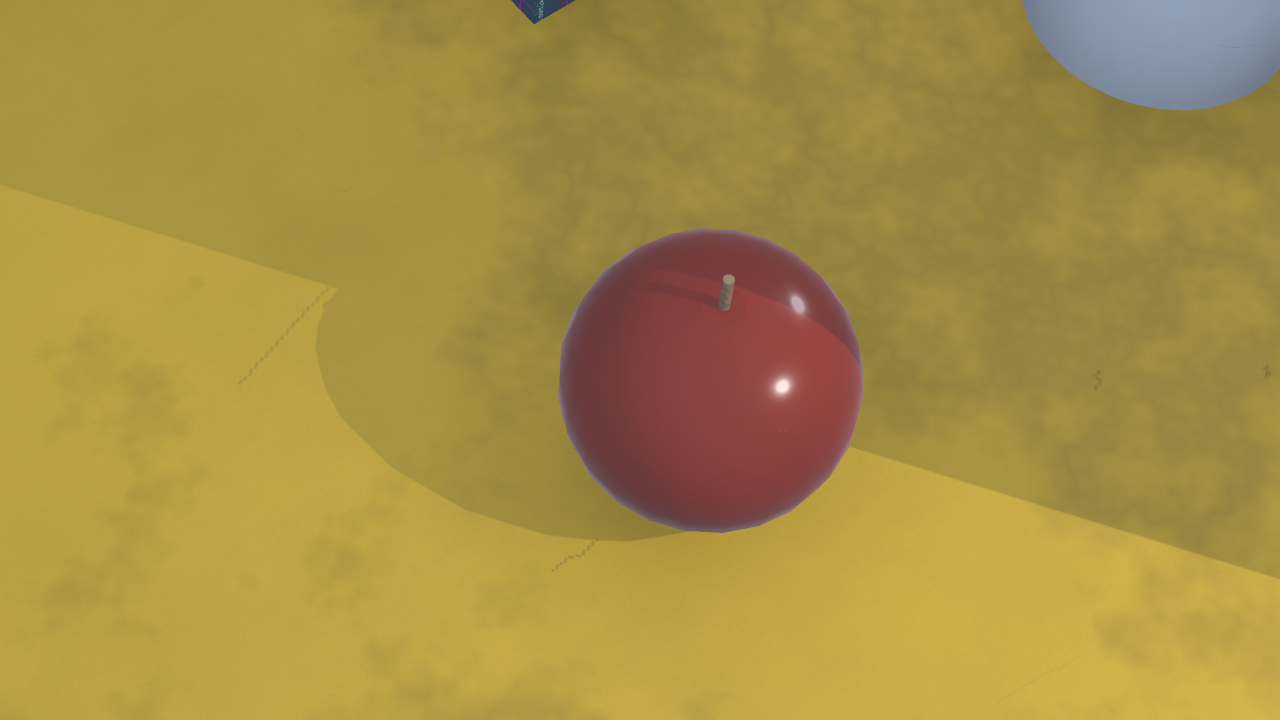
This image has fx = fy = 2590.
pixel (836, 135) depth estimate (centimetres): 63.9
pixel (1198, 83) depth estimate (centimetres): 64.1
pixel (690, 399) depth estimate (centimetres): 53.3
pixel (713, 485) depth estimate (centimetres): 54.0
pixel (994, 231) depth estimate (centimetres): 62.8
